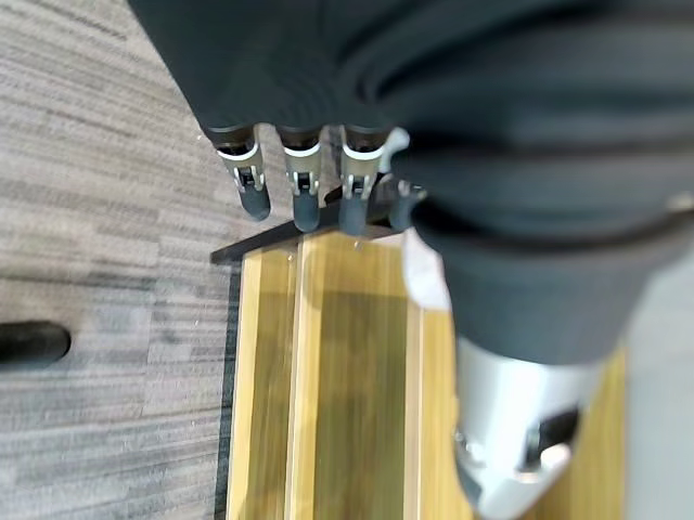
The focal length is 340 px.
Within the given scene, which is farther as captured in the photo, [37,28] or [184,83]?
[37,28]

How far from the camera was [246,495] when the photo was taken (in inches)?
21.52

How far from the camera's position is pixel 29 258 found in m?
0.472

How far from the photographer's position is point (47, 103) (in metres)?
0.490

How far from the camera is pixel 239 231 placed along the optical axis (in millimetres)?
658

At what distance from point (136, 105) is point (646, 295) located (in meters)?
0.754

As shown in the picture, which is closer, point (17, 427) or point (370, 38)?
point (370, 38)

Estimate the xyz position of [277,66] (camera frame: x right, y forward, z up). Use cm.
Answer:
(-1.5, 6.4, 4.1)

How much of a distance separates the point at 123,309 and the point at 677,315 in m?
0.704

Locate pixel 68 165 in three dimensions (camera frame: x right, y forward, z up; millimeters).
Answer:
(-425, 503, 174)

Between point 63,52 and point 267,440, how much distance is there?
681 millimetres

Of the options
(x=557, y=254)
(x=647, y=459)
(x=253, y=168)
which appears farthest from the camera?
(x=647, y=459)

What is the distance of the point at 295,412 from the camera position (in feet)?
1.344

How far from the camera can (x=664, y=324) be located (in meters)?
0.324

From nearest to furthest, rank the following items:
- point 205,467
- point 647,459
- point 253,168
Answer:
point 253,168
point 647,459
point 205,467

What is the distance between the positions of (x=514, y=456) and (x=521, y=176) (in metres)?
0.052

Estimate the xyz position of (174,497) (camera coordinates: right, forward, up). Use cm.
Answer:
(-30.2, 56.9, -36.3)

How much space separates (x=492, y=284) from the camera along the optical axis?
5.3 cm

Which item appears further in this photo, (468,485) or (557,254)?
(468,485)

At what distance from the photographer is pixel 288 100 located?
0.074 metres

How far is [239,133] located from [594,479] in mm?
444

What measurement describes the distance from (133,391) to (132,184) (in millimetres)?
334

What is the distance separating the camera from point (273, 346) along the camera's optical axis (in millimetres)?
573
